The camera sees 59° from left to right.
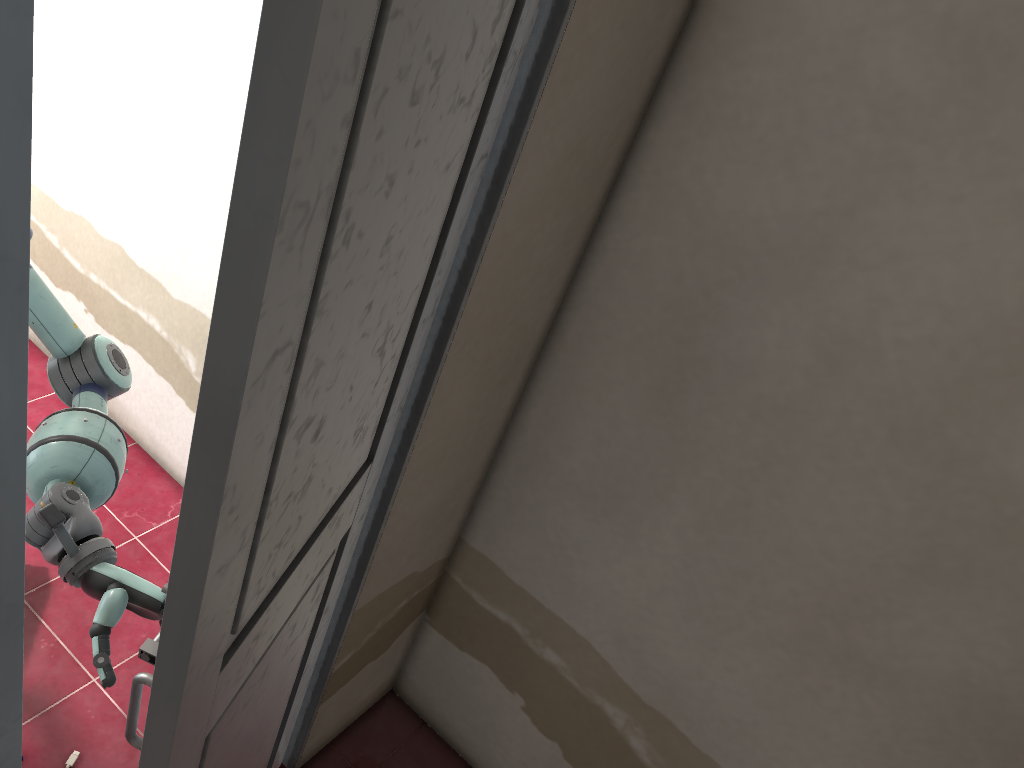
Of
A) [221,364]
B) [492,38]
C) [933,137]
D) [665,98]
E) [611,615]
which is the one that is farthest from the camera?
[611,615]

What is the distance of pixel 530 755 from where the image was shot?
6.520 ft

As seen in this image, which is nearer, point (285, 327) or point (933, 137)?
point (285, 327)

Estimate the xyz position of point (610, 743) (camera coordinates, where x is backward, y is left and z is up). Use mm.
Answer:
(-1825, -200, -729)

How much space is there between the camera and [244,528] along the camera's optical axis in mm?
817

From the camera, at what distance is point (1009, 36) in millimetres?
1043

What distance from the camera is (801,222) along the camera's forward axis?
125.3 cm

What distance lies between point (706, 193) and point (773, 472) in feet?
1.46

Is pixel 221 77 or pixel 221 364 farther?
pixel 221 77

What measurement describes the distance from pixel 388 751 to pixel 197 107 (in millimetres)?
1503

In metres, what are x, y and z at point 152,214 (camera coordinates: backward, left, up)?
(-2.145, 0.857, 0.404)

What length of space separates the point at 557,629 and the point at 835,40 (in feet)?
3.88

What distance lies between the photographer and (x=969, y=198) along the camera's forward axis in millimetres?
1122

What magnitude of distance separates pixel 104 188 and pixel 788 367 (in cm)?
173.8

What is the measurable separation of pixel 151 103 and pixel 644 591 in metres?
1.50

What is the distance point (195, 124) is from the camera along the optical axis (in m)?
1.94

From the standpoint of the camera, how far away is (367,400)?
110.8 cm

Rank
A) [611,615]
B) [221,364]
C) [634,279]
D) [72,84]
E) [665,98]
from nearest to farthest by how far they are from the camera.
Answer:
1. [221,364]
2. [665,98]
3. [634,279]
4. [611,615]
5. [72,84]

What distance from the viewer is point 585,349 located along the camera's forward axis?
1.54 m

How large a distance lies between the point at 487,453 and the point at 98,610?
82.2 centimetres

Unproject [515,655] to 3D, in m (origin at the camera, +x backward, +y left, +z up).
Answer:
(-1.906, -0.007, -0.575)

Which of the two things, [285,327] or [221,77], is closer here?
[285,327]

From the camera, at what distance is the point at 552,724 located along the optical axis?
191.0cm
